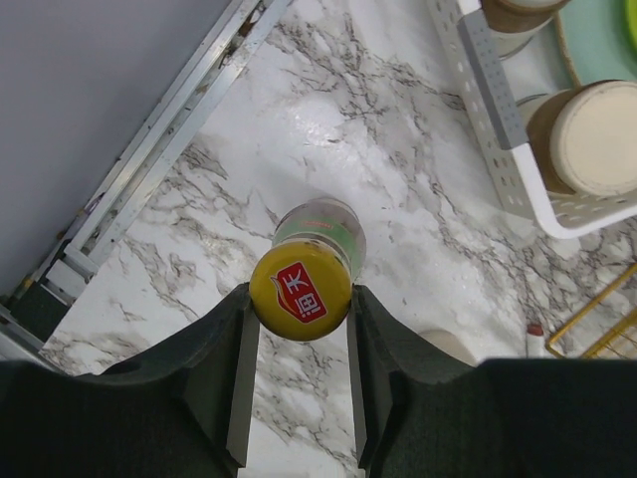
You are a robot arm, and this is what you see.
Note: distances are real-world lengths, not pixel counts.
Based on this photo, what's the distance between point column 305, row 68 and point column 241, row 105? ~5.7 cm
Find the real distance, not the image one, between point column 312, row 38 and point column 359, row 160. ~10.0 cm
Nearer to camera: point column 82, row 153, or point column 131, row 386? Point column 131, row 386
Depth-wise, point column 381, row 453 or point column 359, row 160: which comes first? Point column 381, row 453
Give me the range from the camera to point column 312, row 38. ~29.9 cm
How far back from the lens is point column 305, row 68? ~30.2 cm
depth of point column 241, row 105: ~30.7 cm
